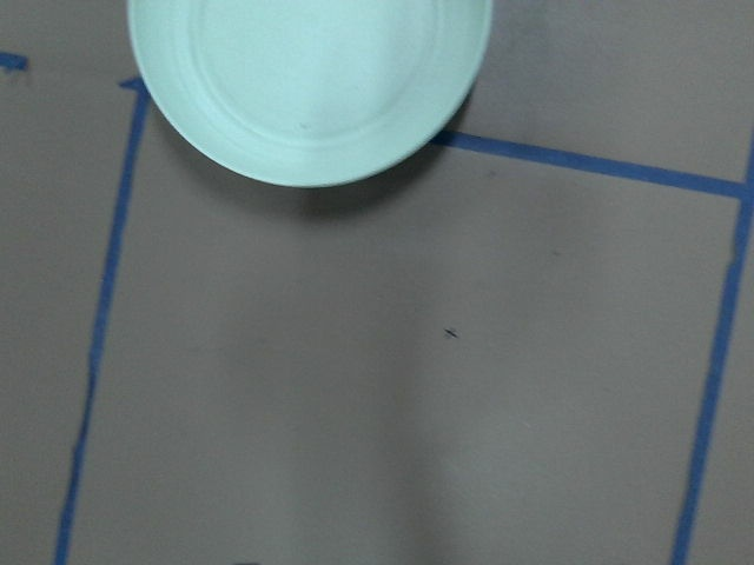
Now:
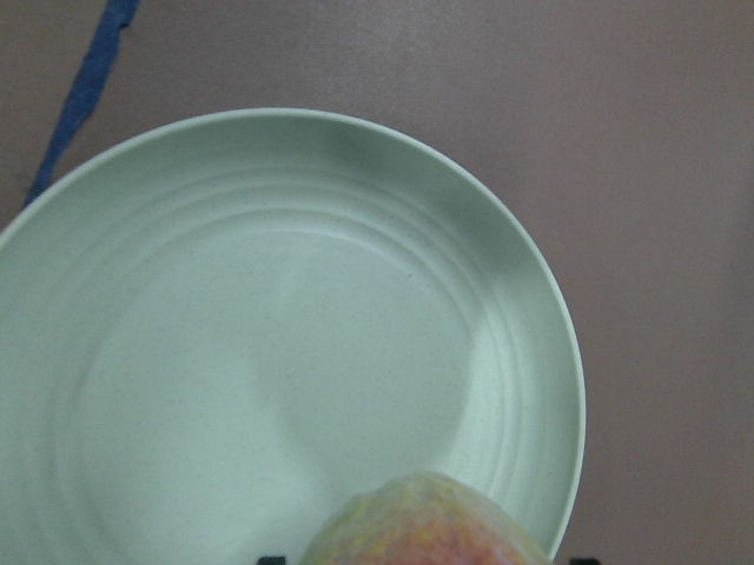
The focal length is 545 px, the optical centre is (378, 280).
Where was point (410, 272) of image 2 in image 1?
out of view
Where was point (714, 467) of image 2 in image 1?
[636, 24]
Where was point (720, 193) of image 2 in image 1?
out of view
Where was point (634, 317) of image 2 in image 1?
out of view
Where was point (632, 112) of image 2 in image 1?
out of view
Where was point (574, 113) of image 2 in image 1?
out of view
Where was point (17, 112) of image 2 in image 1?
out of view
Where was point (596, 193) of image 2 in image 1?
out of view
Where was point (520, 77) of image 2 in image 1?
out of view
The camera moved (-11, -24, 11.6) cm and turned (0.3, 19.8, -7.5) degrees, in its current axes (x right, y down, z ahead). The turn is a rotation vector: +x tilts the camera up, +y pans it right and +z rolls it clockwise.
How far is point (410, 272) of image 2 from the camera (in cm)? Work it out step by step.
Same point in image 1: out of view, so can't triangulate
Estimated depth ~ 22.4 cm
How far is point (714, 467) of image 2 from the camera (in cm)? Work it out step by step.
Same point in image 1: (636, 24)
Lens distortion: small
With the camera's turn undone = (636, 24) rotated by (-0.3, -19.8, 7.5) degrees = (458, 73)
Parallax in y = 73 - 467 = -394 px
Pixels from centre = 73 - 280 = -207 px
Depth = (focal length * move down - pixels from centre * move ahead) / parallax = (545 * (-24) - (-207) * 11.6) / (-394) = (-13080 - (-2401.2)) / (-394) = -10678.8 / (-394) = 27.1 cm
